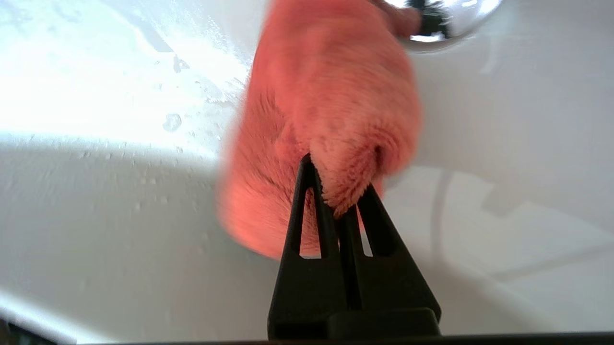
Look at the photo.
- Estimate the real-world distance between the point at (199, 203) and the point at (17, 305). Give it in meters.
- 0.105 m
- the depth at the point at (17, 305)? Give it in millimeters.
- 160 mm
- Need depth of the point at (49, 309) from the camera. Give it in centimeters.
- 15.9 cm
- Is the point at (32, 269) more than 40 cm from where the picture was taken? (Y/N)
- N
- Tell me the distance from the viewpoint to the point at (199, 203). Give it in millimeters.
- 215 mm
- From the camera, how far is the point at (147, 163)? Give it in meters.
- 0.217 m
